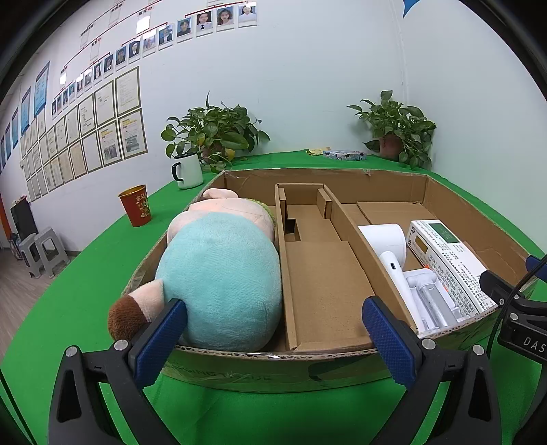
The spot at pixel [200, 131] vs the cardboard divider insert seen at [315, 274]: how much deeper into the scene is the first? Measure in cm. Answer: 67.5 cm
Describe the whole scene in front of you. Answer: A large open cardboard box sits on a green surface, holding a light blue plush toy on the left, a cardboard divider in the middle and some white items on the right. Behind it are two potted plants, a white mug and a reddish-brown cup. The white walls are hung with framed documents and rows of small portrait photos, and dark gripper parts with blue tips show at the edges of the view.
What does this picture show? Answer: It shows an open cardboard box on a green surface, with a plush toy and several white items inside, in a room with potted plants and framed documents on the wall.
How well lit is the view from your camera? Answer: The view is bright and evenly lit.
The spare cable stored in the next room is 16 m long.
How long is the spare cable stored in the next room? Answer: The spare cable is 16 m long.
